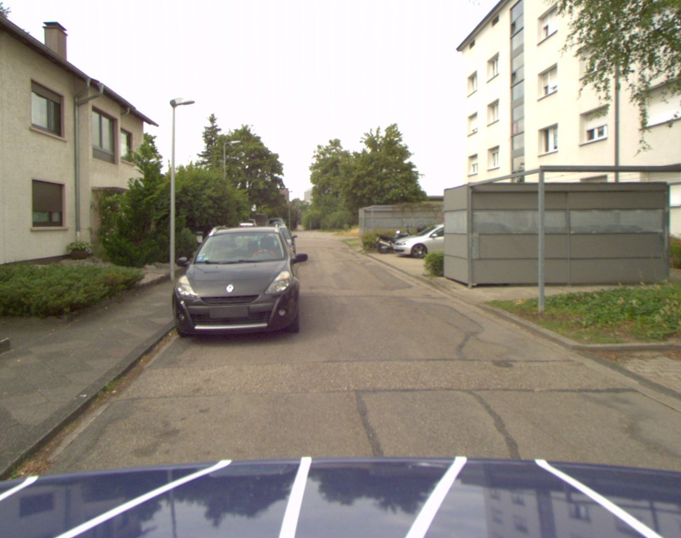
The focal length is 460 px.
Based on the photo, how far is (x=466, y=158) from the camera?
3266cm

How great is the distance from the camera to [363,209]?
29.7 m

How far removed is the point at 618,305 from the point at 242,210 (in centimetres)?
2447

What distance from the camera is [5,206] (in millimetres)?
10721

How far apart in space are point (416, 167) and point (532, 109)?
25.6ft

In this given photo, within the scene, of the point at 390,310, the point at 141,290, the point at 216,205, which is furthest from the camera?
the point at 216,205

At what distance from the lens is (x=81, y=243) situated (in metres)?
14.1

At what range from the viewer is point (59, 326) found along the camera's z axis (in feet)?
21.0

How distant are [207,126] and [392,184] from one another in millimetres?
26383

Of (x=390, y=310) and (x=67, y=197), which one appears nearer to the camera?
(x=390, y=310)

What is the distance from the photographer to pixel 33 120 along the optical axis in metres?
12.3

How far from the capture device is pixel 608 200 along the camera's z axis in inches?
408

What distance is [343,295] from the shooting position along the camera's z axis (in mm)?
10409

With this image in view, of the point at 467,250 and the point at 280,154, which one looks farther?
the point at 280,154

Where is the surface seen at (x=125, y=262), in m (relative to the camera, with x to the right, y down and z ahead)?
(-5.63, -0.19, 11.57)

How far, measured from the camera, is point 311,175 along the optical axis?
59.6 metres

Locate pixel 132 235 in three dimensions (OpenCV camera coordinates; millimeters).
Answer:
(-5702, -928, 12074)

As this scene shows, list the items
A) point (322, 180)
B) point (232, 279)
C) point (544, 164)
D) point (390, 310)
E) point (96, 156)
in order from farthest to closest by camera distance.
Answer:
point (322, 180), point (544, 164), point (96, 156), point (390, 310), point (232, 279)

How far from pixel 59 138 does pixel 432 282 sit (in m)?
11.9

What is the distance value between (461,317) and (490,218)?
9.77 feet

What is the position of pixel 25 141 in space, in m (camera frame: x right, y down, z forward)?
(-8.45, -3.40, 11.41)

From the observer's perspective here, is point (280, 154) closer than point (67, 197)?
No

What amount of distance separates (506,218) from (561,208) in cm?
122
